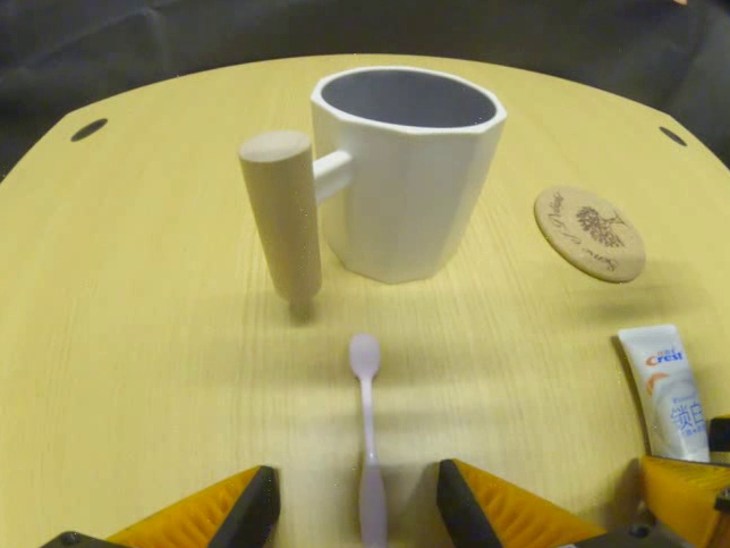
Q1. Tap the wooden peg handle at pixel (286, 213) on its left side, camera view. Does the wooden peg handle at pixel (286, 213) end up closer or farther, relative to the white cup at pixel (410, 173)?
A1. closer

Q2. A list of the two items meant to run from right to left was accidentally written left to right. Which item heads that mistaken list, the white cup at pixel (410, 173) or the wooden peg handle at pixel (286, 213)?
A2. the wooden peg handle

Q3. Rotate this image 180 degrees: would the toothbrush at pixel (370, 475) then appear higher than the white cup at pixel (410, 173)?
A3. yes

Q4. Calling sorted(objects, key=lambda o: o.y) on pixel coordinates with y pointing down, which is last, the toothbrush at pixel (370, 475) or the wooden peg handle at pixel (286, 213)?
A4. the toothbrush

